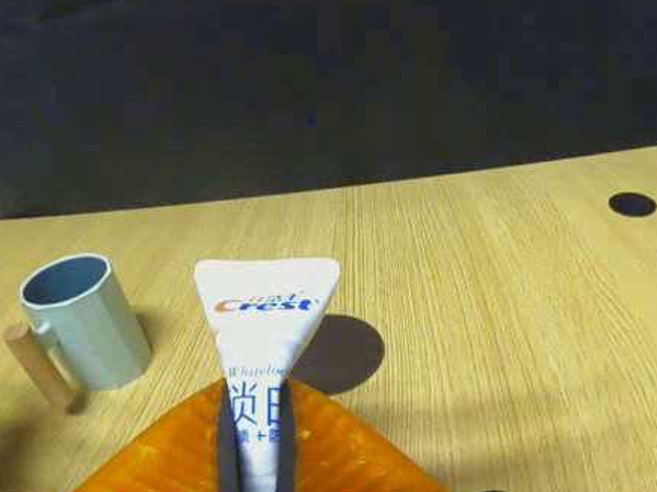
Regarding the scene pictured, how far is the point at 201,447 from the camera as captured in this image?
4.31 inches

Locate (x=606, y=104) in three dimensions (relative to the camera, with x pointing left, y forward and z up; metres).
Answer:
(-0.330, 0.473, 0.166)

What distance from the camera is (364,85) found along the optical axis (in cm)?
49.2

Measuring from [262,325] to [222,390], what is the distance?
31 millimetres

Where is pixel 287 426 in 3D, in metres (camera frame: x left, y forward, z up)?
(0.009, 0.121, -0.055)

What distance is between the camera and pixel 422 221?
48.2 cm

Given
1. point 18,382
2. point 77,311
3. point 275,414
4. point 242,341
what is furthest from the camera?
point 18,382

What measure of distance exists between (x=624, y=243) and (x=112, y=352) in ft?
1.410

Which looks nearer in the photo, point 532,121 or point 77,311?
point 77,311

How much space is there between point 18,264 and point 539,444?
1.929ft

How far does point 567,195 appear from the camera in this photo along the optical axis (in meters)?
0.467

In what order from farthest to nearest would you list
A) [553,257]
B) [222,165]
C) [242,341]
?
[222,165] → [553,257] → [242,341]

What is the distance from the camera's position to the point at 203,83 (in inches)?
19.85

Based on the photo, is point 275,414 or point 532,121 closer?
point 275,414

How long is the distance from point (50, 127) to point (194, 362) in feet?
1.449

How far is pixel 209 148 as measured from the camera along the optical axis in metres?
0.568

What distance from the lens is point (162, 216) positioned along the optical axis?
588 mm

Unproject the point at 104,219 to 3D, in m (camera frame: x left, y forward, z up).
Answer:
(0.302, 0.605, 0.035)

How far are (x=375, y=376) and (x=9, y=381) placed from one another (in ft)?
0.969

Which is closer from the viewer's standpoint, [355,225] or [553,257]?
[553,257]

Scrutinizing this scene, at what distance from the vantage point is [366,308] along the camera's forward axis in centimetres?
38.0

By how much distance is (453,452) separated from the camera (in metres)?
0.252

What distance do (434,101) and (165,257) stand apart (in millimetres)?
348
